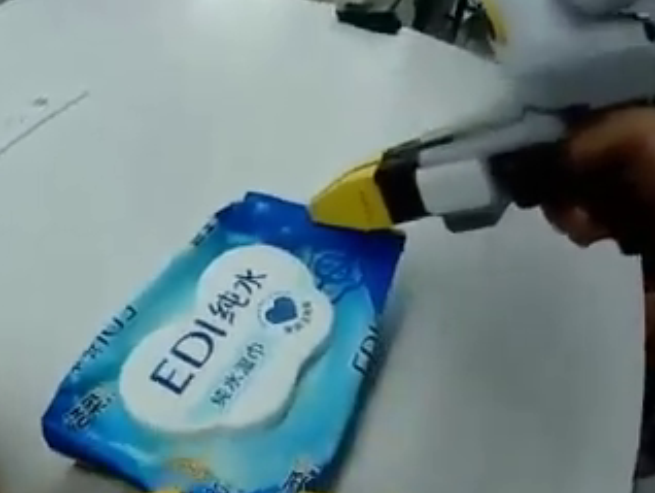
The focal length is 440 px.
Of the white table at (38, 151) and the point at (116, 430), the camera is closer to the point at (116, 430).
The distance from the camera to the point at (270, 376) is 17.1 centimeters.
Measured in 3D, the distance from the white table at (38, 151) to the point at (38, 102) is 10.2 centimeters.
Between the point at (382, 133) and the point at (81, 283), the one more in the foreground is the point at (81, 283).
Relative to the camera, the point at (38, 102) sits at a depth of 36.3 centimeters.
